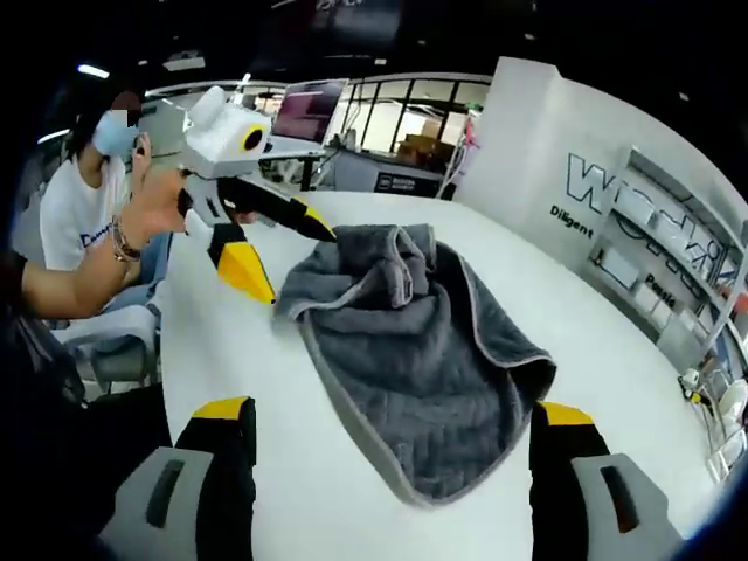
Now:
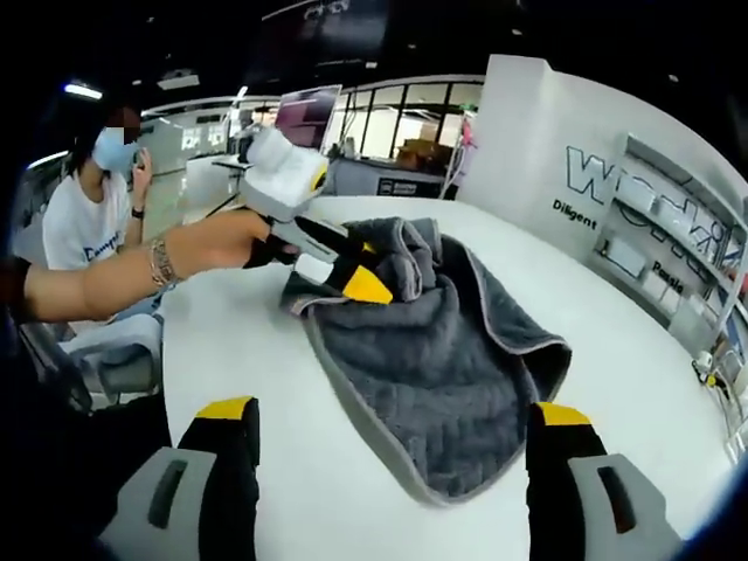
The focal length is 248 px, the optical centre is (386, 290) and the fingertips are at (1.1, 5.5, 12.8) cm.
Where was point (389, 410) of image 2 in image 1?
[380, 418]
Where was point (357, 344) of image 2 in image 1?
[350, 350]
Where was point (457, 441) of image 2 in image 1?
[442, 448]
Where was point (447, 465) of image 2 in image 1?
[431, 471]
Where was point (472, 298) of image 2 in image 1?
[463, 309]
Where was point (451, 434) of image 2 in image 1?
[437, 441]
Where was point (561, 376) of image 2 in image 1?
[544, 391]
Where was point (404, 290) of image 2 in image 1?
[394, 296]
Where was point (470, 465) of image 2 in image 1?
[452, 472]
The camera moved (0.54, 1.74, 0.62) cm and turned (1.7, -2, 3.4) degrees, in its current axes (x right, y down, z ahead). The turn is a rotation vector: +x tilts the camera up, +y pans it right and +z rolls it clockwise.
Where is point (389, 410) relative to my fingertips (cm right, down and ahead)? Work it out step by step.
In image 1: (380, 418)
Lens distortion: too large to triangulate
Estimated depth ≈ 17.8 cm
Right of the camera ≈ 0.3 cm
Down from the camera ≈ 9.5 cm
Offset = (right, down, depth) − fingertips = (0.3, 9.5, 17.8) − (1.1, 5.5, 12.8) = (-0.8, 4.0, 5.0) cm
If I closed now, would that point be between the fingertips? no
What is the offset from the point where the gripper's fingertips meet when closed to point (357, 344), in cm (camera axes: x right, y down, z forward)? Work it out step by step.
In image 1: (350, 350)
Lens distortion: too large to triangulate
Estimated depth ≈ 23.4 cm
Right of the camera = (x − centre x) × depth / focal length = (357 − 386) × 23.4 / 248 = -2.7 cm
Down from the camera = (y − centre y) × depth / focal length = (344 − 290) × 23.4 / 248 = 5.1 cm
Offset = (right, down, depth) − fingertips = (-2.7, 5.1, 23.4) − (1.1, 5.5, 12.8) = (-3.8, -0.4, 10.6) cm
If I closed now, would that point be between the fingertips? no
